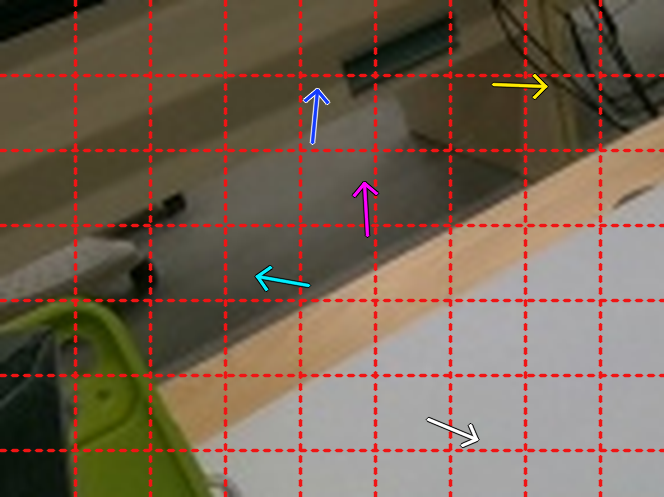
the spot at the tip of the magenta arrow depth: 7.0 feet
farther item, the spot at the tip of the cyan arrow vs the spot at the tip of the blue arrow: The spot at the tip of the cyan arrow
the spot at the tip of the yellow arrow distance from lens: 5.8 feet
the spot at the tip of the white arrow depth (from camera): 1.3 feet
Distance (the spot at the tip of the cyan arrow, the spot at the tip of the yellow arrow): 2.1 feet
